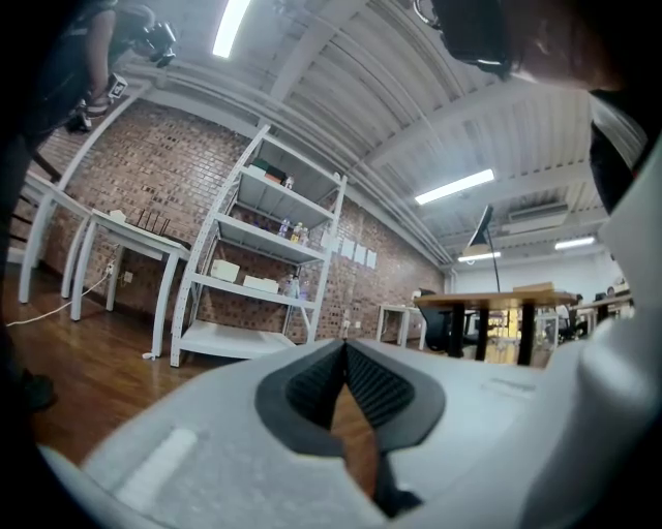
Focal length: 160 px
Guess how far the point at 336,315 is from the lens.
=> 2.00 m
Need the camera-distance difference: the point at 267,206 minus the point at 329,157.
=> -0.52 m
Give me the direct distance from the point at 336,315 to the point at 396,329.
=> 1.46 m
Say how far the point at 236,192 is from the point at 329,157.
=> 1.34 m
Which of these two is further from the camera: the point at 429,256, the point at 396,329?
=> The point at 429,256
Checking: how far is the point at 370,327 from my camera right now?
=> 2.36 m
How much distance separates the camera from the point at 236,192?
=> 1.37 m
